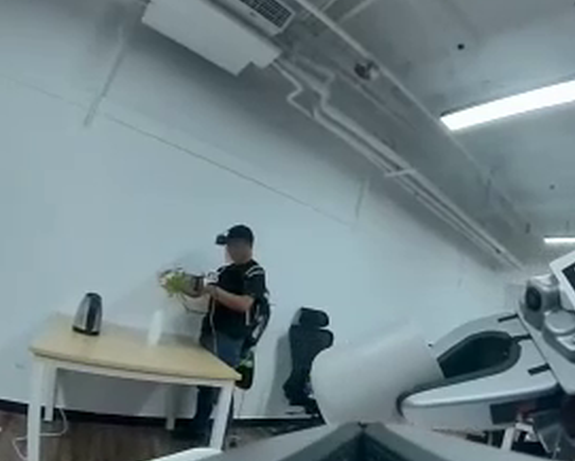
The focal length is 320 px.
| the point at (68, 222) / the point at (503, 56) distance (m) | 3.7 |
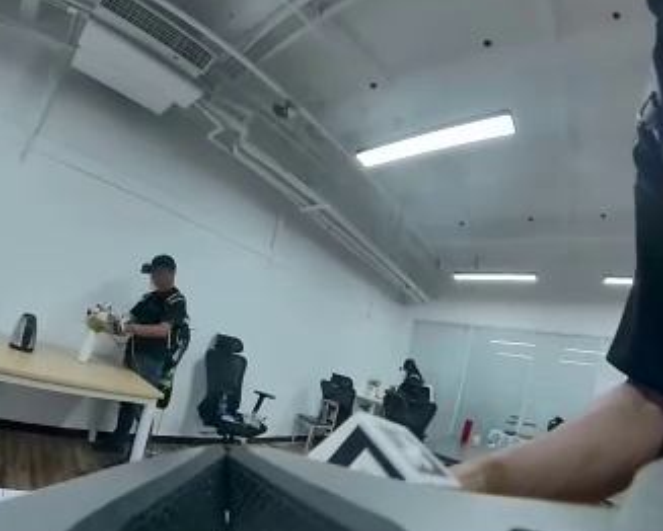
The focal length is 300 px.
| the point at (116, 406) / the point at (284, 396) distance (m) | 2.1 |
